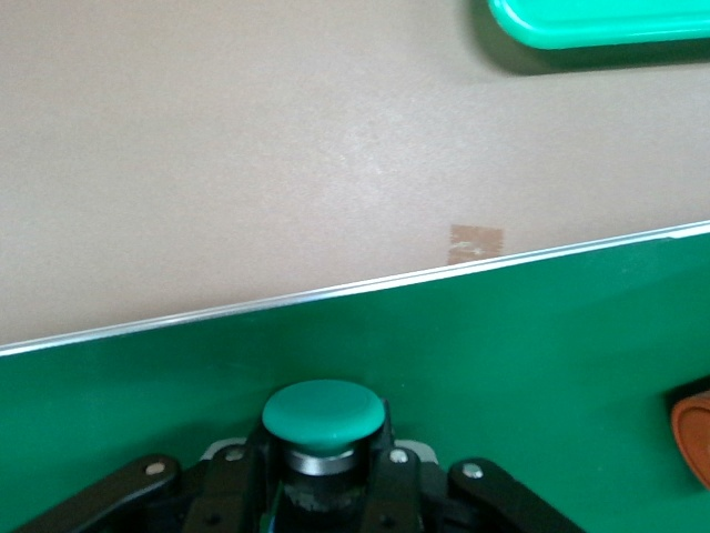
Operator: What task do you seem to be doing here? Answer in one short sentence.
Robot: I seem to be holding or moving a round, green-capped object over a green surface.
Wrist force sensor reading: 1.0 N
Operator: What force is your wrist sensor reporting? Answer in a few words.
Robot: 1.0 N
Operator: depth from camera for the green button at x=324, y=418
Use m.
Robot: 0.133 m.
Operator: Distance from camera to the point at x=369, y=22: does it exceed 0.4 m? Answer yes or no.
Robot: No.
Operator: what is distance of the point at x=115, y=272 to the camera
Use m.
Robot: 0.214 m.
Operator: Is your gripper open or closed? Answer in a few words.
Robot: Partly closed, around an object.
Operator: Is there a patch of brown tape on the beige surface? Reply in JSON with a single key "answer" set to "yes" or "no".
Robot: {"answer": "yes"}
